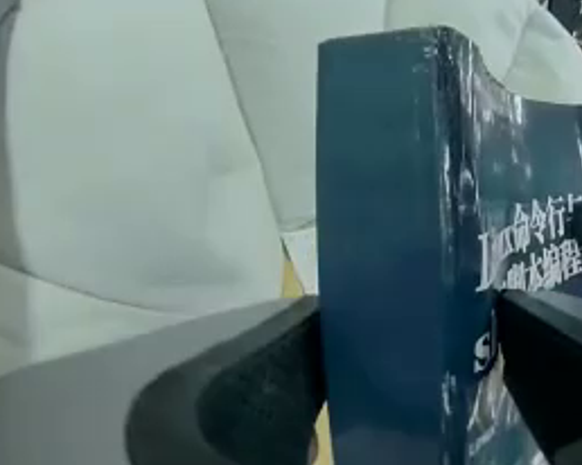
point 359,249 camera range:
100 mm
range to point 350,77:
91 mm
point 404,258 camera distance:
95 mm
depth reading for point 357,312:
103 mm
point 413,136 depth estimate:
87 mm
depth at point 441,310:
92 mm
